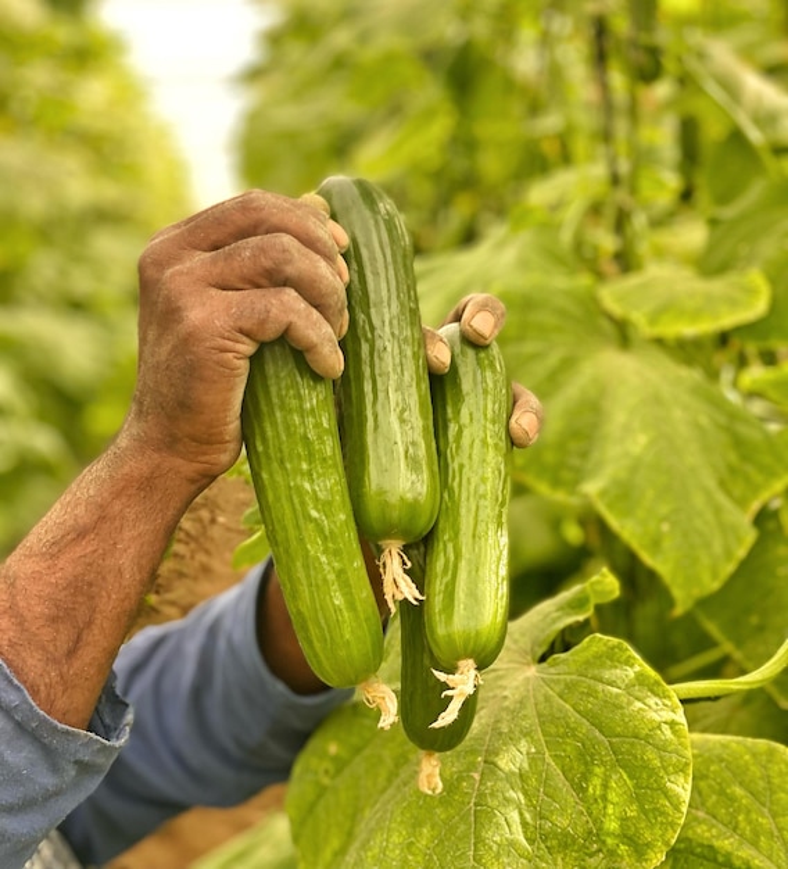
**Question:** Can I get the width of the cucumber at (384, 385)? Roughly is fine.
**Answer:** around 3 cm

**Question:** From the camera, how far is the large green leaf at (511, 766)? Roughly is fine.
**Answer:** around 61 cm

**Question:** how wide would u say the bundle of cucumbers is
Roughly is fine.
**Answer:** around 8 cm

**Question:** What depth would a depth sensor at the camera report for the bundle of cucumbers? Roughly is fine.
**Answer:** around 55 cm

**Question:** The bundle of cucumbers: how long? Roughly is fine.
**Answer:** around 20 cm

